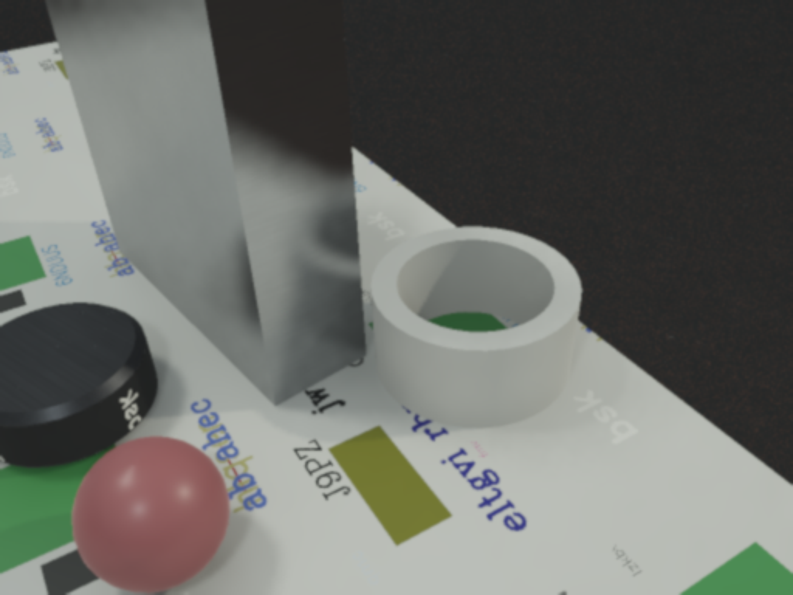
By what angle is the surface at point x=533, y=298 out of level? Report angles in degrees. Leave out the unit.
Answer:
90
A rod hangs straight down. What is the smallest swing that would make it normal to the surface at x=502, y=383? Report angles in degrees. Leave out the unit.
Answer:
90
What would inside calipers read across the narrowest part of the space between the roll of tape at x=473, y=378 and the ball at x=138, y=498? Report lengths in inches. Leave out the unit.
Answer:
4
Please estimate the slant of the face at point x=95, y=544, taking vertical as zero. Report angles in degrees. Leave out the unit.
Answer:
25
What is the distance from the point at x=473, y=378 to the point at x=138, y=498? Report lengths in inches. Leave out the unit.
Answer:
6
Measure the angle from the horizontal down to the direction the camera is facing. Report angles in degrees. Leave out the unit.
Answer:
37
